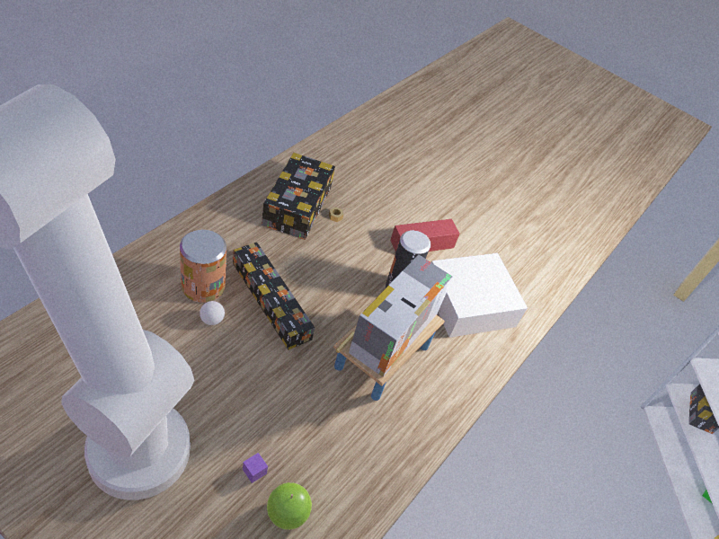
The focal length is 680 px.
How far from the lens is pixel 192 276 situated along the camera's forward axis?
1099 mm

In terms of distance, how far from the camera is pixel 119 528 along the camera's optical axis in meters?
0.895

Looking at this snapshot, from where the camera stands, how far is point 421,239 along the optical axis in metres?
1.154

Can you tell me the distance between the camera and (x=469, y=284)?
120.8 centimetres

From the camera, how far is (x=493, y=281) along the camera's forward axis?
1.223 meters

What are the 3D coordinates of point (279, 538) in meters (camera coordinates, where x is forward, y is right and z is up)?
(0.922, -0.108, -0.366)

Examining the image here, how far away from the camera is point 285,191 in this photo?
1.279 meters

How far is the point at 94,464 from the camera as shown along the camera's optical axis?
35.77 inches

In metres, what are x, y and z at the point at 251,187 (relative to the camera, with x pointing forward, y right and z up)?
(1.358, -0.217, 0.165)

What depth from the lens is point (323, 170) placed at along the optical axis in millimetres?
1337

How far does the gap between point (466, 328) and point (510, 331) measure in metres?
0.097

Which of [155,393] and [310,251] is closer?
[155,393]

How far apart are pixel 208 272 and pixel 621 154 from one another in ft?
3.565

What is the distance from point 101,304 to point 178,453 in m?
0.325

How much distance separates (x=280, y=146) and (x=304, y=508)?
1.792 metres

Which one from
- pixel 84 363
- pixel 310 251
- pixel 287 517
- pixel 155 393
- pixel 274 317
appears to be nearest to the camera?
pixel 84 363

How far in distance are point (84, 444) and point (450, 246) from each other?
74.3 centimetres

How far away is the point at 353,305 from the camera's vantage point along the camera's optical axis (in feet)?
3.958

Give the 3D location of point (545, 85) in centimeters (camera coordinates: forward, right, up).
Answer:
(180.4, 49.6, 48.9)

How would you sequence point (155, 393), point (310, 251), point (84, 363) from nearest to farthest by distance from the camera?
point (84, 363)
point (155, 393)
point (310, 251)

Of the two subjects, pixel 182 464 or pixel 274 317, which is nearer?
pixel 182 464

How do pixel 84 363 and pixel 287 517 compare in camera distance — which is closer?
pixel 84 363

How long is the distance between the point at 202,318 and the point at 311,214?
0.289 m
